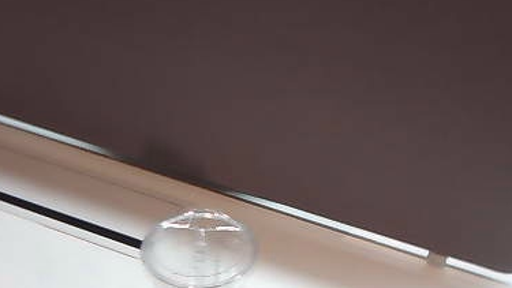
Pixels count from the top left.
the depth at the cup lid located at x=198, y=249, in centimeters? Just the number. 51.1
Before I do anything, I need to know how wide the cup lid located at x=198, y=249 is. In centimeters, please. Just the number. 9.2
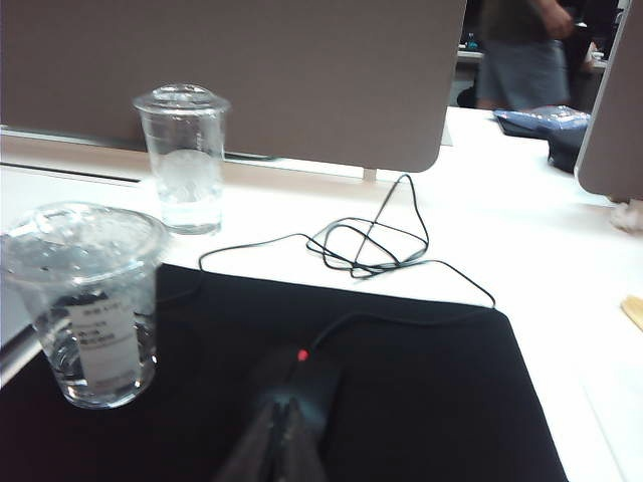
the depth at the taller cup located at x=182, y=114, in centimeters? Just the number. 43.6
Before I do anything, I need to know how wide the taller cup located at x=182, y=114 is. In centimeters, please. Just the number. 7.5
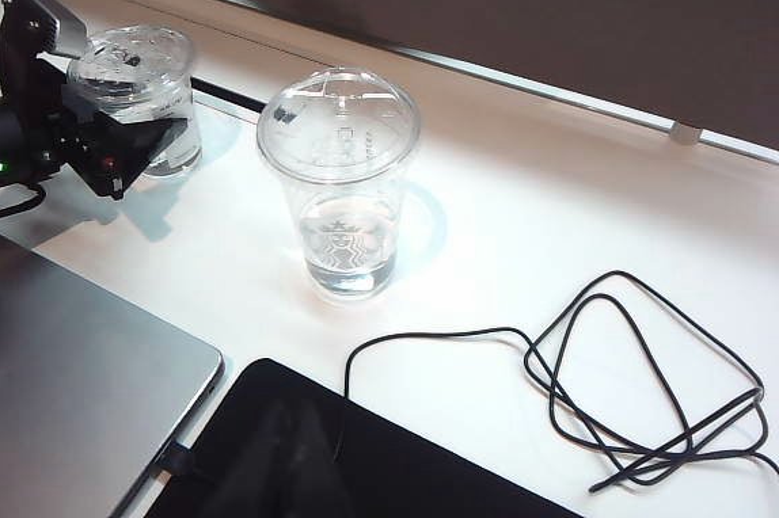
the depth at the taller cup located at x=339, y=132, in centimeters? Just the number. 35.1
